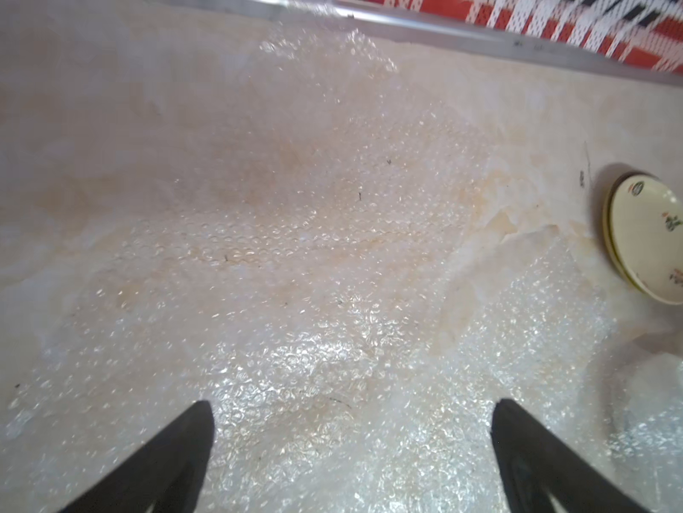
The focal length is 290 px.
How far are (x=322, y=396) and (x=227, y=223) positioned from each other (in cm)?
15.4

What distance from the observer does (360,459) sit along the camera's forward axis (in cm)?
23.8

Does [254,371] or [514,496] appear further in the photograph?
[254,371]

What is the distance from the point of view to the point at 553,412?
0.287 metres

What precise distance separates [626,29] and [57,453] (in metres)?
0.768

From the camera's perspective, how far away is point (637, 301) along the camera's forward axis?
1.107 ft

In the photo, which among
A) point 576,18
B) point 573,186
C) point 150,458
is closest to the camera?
point 150,458

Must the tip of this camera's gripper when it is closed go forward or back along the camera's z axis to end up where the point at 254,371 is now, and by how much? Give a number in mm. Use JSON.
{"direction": "forward", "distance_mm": 134}

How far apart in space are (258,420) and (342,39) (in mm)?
340

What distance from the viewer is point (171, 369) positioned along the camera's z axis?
0.716ft

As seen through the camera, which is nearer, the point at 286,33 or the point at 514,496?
the point at 514,496

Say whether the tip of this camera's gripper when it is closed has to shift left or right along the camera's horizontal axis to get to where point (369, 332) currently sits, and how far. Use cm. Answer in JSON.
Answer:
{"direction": "right", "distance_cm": 2.2}

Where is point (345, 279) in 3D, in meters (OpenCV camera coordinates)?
(0.004, 0.019, 0.258)

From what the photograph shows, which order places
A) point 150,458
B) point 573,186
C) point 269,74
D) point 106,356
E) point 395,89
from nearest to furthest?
point 150,458 → point 106,356 → point 269,74 → point 395,89 → point 573,186

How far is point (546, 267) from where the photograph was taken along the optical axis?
1.024 ft

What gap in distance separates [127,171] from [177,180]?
36mm

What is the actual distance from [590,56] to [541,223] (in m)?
0.277

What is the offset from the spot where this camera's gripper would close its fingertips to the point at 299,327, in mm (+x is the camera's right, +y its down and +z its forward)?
(-38, 6, 147)

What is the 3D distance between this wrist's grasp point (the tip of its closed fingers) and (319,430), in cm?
16.2

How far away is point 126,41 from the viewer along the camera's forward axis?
0.805 feet

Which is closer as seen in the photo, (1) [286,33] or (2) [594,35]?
(1) [286,33]

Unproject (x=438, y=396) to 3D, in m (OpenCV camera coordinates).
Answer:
(0.089, 0.119, 0.261)

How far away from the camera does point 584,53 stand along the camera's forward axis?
1.296 feet

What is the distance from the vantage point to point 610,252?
32.9cm

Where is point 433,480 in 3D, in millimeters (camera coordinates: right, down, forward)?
(81, 182, 249)

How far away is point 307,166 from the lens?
10.45 inches

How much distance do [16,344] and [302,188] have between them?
0.223 m
